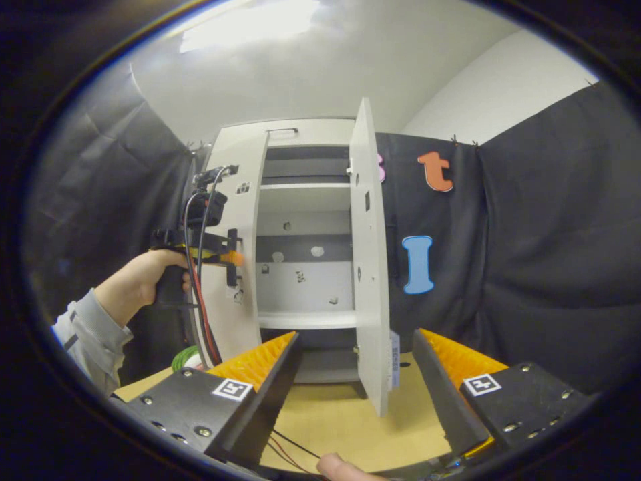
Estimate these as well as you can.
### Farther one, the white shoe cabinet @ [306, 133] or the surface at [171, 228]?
The surface at [171, 228]

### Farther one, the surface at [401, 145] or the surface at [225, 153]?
The surface at [401, 145]

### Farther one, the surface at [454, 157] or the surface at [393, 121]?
The surface at [393, 121]

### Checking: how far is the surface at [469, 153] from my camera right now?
92.0 cm

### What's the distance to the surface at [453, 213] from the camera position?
88.1 cm

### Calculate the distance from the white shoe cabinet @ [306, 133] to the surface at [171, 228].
90.2 cm

